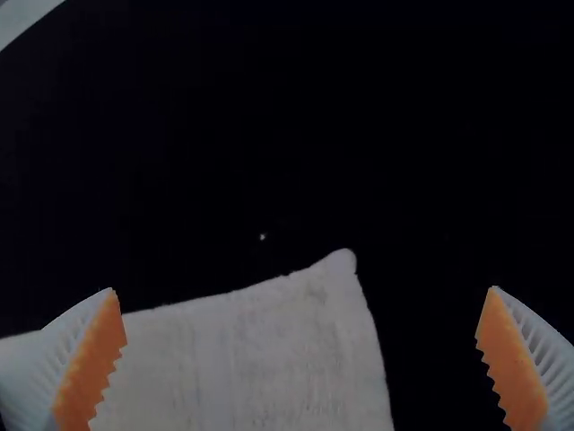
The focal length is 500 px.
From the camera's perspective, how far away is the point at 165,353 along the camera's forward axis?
0.220m

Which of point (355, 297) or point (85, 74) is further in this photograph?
point (85, 74)

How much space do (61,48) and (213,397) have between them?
1.194 ft

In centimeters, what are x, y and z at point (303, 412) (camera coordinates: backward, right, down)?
(-18.6, 0.4, 7.5)

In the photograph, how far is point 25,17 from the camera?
52.1 centimetres

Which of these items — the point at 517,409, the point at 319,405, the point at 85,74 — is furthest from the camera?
the point at 85,74

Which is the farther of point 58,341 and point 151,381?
point 151,381

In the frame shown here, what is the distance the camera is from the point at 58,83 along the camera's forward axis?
1.198 ft

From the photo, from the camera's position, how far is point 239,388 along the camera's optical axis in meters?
0.200

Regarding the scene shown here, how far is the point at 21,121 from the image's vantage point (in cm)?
37.2

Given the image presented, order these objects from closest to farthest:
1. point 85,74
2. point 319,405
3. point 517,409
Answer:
point 517,409
point 319,405
point 85,74

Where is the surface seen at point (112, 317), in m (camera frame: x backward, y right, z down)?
(-0.124, -0.049, 0.025)

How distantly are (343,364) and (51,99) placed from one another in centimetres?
32.6

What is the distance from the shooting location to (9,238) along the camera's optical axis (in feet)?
1.022

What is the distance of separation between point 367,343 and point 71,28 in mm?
409

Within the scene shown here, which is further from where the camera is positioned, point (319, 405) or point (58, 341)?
point (319, 405)

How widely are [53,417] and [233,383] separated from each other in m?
0.120

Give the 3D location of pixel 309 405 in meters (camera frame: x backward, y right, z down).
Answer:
(-0.186, 0.006, 0.072)

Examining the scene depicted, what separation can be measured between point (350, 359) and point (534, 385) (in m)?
0.102

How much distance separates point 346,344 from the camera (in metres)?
0.190

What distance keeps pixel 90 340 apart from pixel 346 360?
0.356 feet

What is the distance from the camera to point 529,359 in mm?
96

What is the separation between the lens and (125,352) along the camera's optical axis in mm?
230
